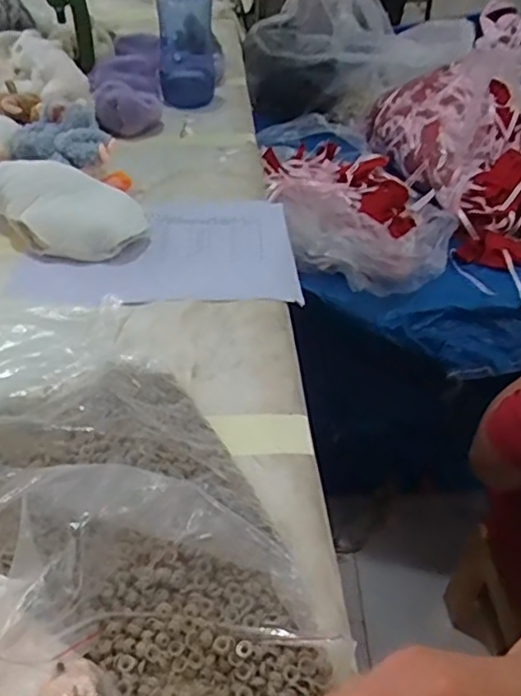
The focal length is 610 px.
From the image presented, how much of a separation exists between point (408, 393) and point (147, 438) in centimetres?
65.5

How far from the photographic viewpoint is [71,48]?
1.052 metres

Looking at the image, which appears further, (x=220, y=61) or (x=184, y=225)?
(x=220, y=61)

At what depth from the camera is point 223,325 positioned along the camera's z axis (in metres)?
0.591

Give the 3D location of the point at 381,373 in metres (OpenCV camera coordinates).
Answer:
(0.197, 0.041, 0.996)

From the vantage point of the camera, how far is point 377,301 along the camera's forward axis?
36.69 inches

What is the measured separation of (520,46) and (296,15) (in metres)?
0.836

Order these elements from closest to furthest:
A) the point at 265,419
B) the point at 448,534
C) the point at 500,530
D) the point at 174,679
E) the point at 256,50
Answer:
1. the point at 174,679
2. the point at 265,419
3. the point at 500,530
4. the point at 448,534
5. the point at 256,50

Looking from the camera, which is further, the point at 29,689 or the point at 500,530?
the point at 500,530

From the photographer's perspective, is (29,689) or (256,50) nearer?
(29,689)

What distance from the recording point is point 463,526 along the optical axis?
1222 millimetres

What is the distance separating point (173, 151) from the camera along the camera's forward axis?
0.897 metres

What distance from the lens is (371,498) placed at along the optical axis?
123.8 centimetres

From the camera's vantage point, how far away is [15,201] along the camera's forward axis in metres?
0.684

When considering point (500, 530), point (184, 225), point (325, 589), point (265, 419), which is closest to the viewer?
point (325, 589)

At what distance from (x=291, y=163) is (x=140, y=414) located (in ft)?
2.606

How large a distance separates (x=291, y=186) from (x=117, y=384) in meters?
0.661

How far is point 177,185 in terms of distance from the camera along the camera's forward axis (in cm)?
83.8

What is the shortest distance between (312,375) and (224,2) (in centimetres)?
95.8

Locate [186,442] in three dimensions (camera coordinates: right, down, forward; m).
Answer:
(-0.054, 0.068, 0.441)

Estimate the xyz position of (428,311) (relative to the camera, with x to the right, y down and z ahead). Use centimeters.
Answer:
(25.4, -5.5, 93.1)

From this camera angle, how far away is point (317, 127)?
1.233m

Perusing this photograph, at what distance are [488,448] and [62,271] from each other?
51.2 centimetres
